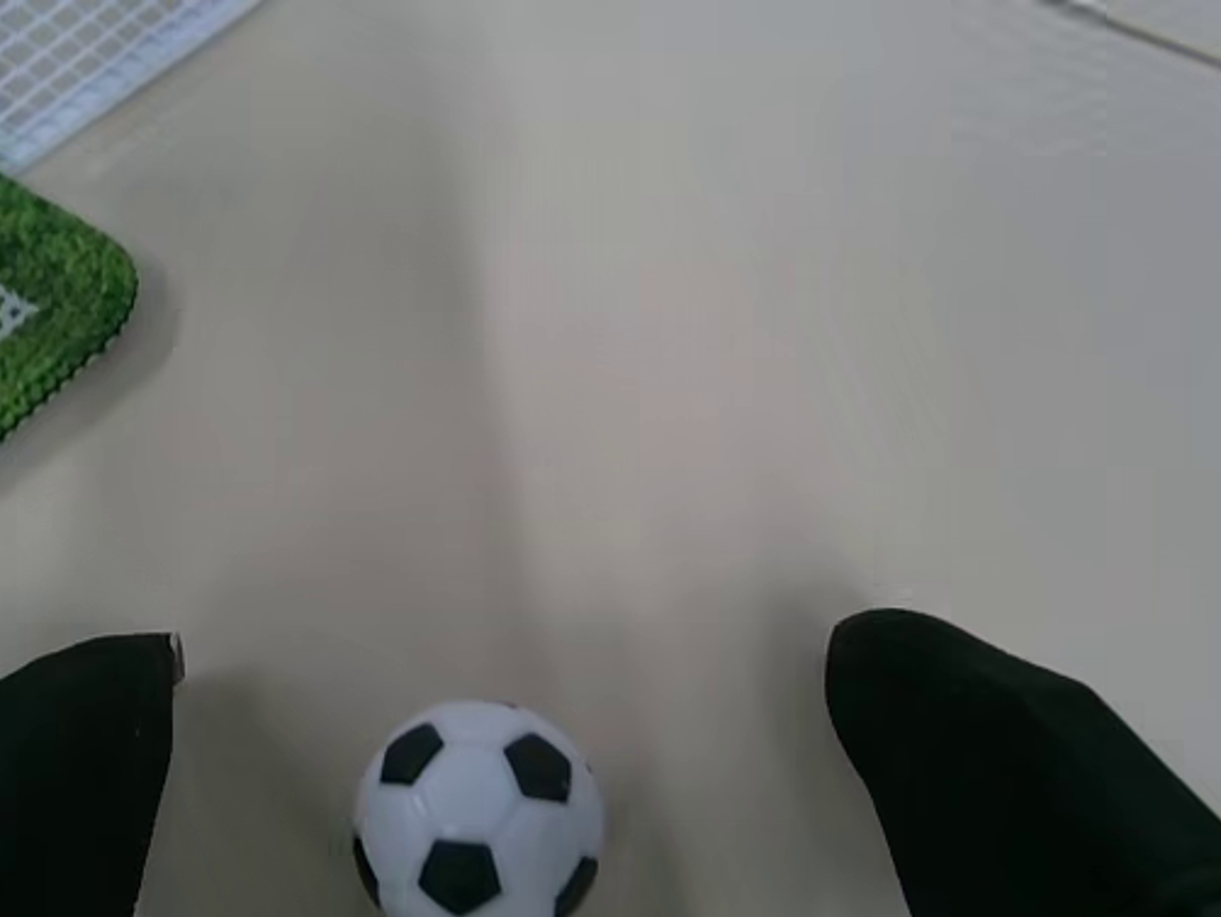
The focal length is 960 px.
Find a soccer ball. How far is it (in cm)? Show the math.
Location: (477, 828)
Edges: (353, 829), (604, 829)
Size in pixels = 604 - 353 = 251 px
Physical size: about 2.3 cm
Distance from the camera = focal length * physical size / size in pixels = 960 * 2.3 / 251 = 8.8 cm
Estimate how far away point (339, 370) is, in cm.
12.7
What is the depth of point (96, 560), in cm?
11.2
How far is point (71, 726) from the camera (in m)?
0.075
